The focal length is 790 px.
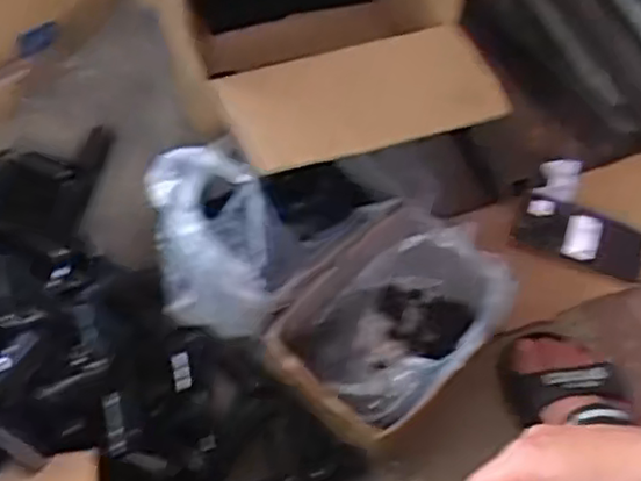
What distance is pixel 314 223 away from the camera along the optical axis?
34.53 inches

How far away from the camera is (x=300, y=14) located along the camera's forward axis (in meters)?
1.018

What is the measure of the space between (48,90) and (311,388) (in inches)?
19.59

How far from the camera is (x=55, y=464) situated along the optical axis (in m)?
0.597

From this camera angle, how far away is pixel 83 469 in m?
0.590

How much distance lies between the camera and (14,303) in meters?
0.645

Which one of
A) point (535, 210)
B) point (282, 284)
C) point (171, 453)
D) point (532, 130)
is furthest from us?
point (532, 130)

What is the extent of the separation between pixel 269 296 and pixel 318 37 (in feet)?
1.410

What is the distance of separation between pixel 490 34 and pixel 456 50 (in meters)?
0.276

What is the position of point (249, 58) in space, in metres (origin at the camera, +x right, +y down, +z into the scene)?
(-0.088, -0.222, 0.973)

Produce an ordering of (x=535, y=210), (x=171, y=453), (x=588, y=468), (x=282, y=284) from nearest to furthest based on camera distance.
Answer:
(x=588, y=468) < (x=171, y=453) < (x=282, y=284) < (x=535, y=210)

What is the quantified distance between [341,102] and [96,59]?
350 mm

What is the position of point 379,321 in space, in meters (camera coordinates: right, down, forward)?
(0.061, 0.084, 0.825)

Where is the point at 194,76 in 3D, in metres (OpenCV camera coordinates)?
(-0.128, -0.166, 0.802)

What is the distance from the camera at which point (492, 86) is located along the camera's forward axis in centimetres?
79.6

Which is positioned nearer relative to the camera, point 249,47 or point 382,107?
point 382,107

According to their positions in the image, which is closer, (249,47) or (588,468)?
(588,468)

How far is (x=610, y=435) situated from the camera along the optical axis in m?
0.495

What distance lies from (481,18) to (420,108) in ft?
1.155

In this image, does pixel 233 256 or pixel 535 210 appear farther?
pixel 535 210

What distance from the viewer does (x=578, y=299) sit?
855 millimetres

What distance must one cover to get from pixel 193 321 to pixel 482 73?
381 mm

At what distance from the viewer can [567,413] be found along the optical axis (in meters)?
0.721
